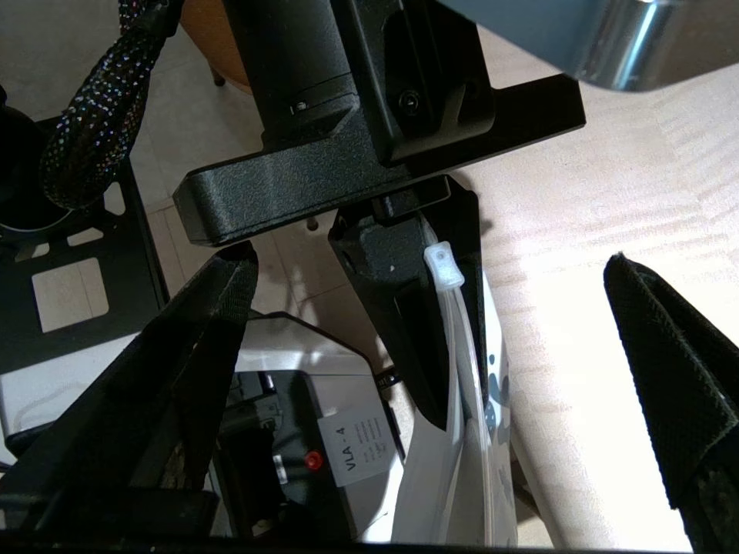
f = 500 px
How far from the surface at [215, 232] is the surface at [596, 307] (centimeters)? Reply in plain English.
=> ~21.3 cm
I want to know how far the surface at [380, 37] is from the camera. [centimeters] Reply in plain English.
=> Somewhere near 10.3 cm.
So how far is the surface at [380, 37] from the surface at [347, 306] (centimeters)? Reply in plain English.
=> Straight line: 91.3 cm.
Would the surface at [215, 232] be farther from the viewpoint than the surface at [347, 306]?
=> no
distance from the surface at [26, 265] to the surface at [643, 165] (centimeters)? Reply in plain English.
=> Straight line: 49.8 cm.
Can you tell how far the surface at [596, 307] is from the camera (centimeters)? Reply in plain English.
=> I'd say 25.3 cm.
